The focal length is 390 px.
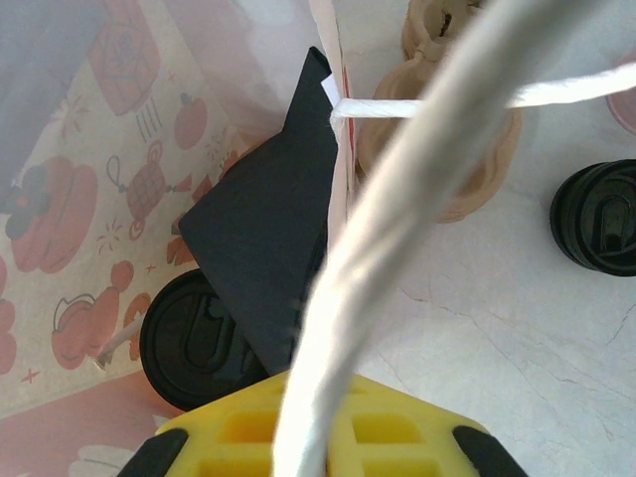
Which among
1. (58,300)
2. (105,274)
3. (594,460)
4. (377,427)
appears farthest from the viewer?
(594,460)

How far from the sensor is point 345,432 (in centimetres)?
6.3

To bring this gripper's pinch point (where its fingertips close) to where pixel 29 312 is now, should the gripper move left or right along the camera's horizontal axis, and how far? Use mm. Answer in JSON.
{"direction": "left", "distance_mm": 130}

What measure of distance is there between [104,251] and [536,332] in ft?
1.113

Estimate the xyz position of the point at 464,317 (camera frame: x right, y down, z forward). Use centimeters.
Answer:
(13.3, 6.8, 34.3)

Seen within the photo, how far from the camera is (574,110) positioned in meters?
0.351

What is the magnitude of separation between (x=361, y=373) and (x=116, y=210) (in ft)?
0.795

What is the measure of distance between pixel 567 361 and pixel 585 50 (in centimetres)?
28.3

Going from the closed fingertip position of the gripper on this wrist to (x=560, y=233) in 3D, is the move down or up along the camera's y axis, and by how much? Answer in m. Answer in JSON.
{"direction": "up", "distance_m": 0.041}

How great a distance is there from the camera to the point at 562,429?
1.066 feet

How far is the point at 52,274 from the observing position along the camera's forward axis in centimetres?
18.5

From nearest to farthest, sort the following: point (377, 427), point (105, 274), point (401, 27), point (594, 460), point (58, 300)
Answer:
point (377, 427) → point (58, 300) → point (105, 274) → point (594, 460) → point (401, 27)

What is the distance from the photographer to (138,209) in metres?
0.230

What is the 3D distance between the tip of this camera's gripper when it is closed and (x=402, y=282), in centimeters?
27.0

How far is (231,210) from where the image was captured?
0.209 meters

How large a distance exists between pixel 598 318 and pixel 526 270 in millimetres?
71

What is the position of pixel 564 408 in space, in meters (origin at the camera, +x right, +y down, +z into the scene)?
(0.213, 0.143, 0.327)

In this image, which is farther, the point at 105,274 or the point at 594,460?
the point at 594,460

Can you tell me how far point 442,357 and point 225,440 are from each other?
0.312m

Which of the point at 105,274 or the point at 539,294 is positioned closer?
the point at 105,274

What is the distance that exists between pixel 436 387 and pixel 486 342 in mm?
58

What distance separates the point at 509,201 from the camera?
0.350 metres

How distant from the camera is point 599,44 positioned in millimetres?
357

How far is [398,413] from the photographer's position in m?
0.070

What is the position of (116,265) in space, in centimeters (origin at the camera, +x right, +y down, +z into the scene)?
(-11.5, 1.5, 22.6)

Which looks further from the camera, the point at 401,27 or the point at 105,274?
the point at 401,27

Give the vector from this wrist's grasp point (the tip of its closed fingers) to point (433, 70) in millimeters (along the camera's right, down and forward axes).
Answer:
(87, -160, 193)
